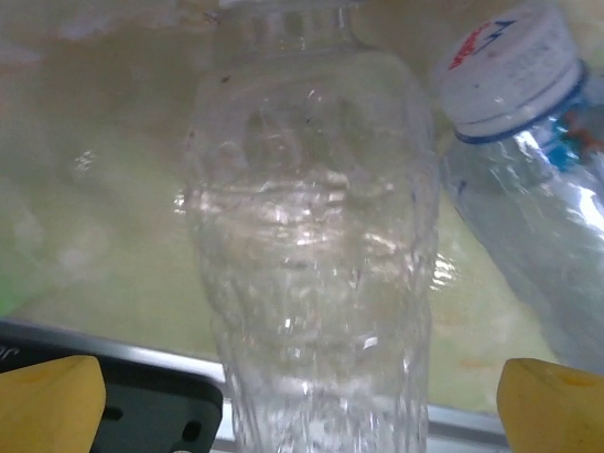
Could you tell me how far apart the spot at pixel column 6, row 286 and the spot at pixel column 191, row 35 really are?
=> 4.1 inches
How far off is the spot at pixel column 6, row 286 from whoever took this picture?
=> 5.7 inches
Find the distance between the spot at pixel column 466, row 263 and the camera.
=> 6.5 inches
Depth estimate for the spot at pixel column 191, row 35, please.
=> 4.8 inches
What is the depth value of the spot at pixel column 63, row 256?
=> 5.6 inches
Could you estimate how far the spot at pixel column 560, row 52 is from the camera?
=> 3.8 inches
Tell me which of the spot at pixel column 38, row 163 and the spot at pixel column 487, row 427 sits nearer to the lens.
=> the spot at pixel column 38, row 163
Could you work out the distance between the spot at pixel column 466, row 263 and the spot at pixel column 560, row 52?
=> 3.4 inches
